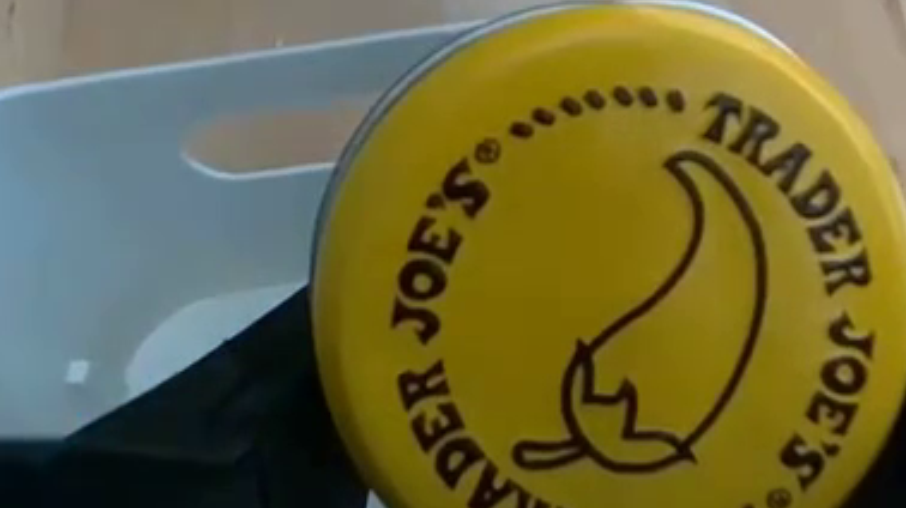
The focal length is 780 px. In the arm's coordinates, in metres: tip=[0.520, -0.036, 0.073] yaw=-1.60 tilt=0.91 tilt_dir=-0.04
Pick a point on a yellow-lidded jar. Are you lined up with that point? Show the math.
Yellow-lidded jar: pixel (609, 286)
Spot straight below the gripper: (554, 279)
Error right in the image ≈ -0.001 m
Error up in the image ≈ -0.017 m
Image right, in the arm's axes = (cos(yaw), sin(yaw)) = (cos(-1.60), sin(-1.60)) = (-0.029, -1.000)
Image up, in the arm's axes = (-sin(yaw), cos(yaw)) = (1.000, -0.029)
Move = error right × image right + error up × image up = -0.001 × (-0.029, -1.000) + (-0.017) × (1.000, -0.029) = (-0.017, 0.001) m
Goal = tip + move = (0.520, -0.036) + (-0.017, 0.001) = (0.503, -0.035) m
Distance to move = √((-0.017)² + 0.001²) = 0.017 m
Lined up (within 0.02 m)? 0.017 < 0.02, so yes
